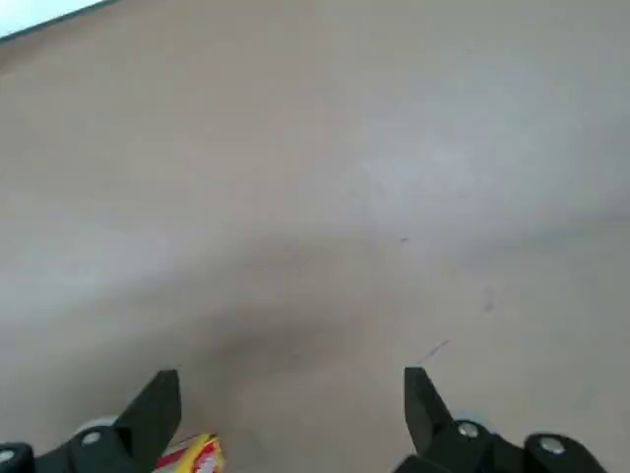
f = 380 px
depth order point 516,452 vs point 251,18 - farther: Point 251,18.
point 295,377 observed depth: 38 cm.
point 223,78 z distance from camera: 37 cm.
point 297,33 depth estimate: 36 cm.
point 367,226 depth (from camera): 36 cm.
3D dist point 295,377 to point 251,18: 35 cm.
